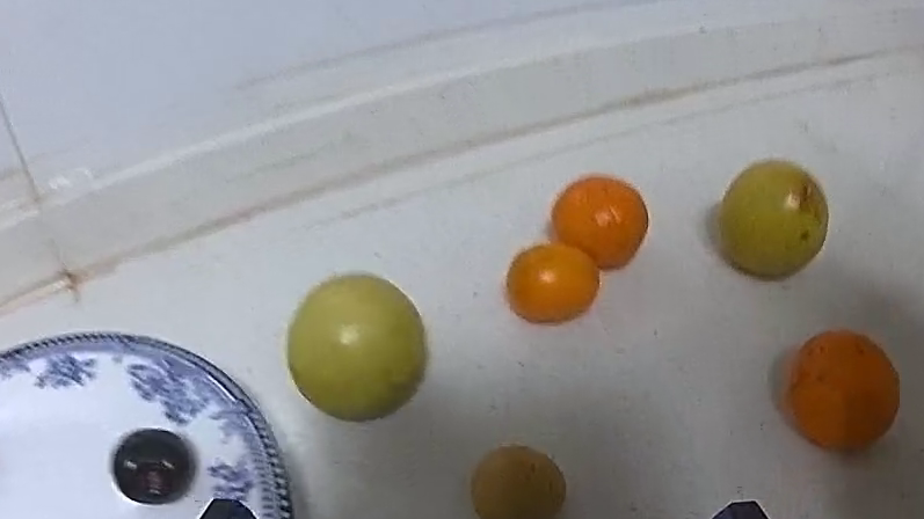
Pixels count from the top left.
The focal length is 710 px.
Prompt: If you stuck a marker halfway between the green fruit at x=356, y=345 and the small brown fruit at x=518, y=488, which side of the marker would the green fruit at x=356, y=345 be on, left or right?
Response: Left.

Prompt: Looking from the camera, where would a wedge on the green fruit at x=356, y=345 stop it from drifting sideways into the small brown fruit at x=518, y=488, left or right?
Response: Right.

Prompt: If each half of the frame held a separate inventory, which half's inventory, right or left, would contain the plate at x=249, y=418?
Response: Left.

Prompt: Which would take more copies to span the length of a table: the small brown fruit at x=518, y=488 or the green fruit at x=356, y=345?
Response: The small brown fruit.

